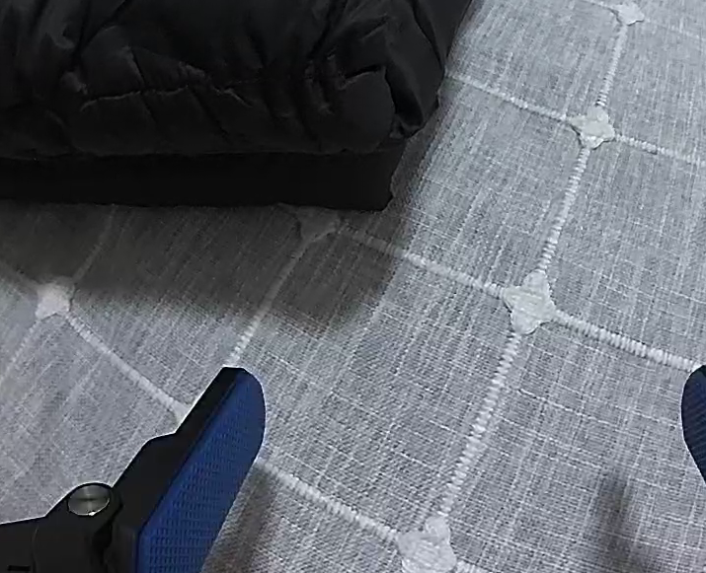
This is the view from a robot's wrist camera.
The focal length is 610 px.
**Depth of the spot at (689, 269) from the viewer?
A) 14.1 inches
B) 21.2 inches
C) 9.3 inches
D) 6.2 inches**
D

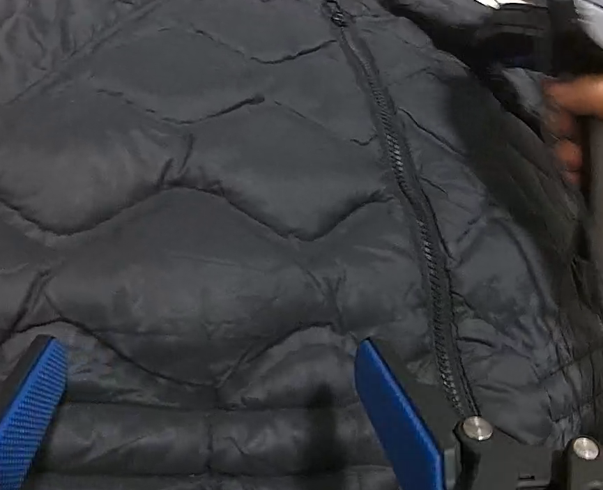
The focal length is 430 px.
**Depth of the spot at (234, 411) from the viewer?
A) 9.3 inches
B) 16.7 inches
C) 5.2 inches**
C

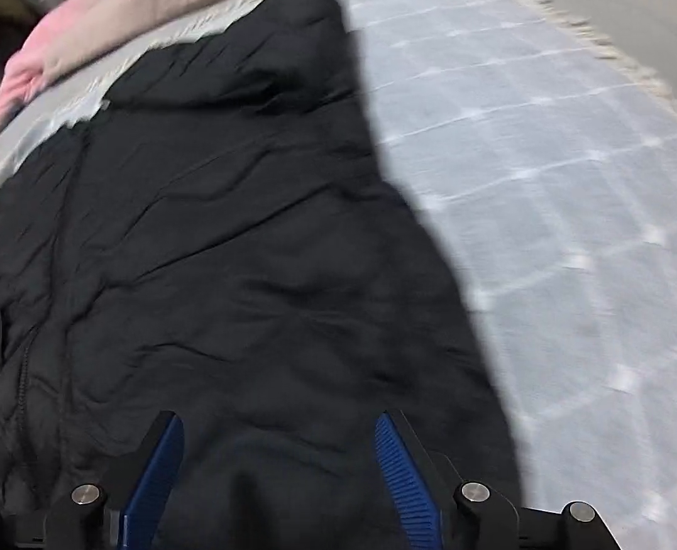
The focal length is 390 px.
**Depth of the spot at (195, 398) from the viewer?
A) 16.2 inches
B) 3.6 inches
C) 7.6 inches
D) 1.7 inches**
C

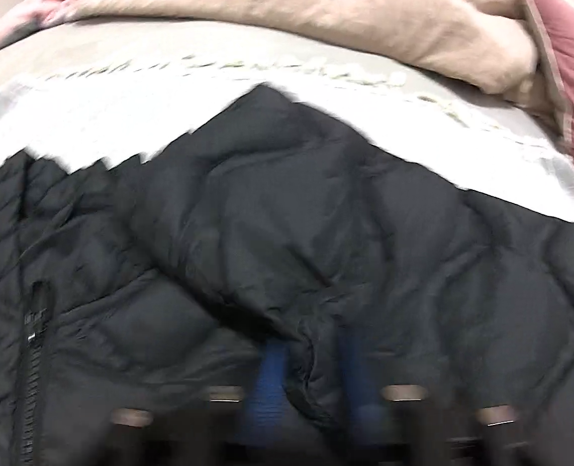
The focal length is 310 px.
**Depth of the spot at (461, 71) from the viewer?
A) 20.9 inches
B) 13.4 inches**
B

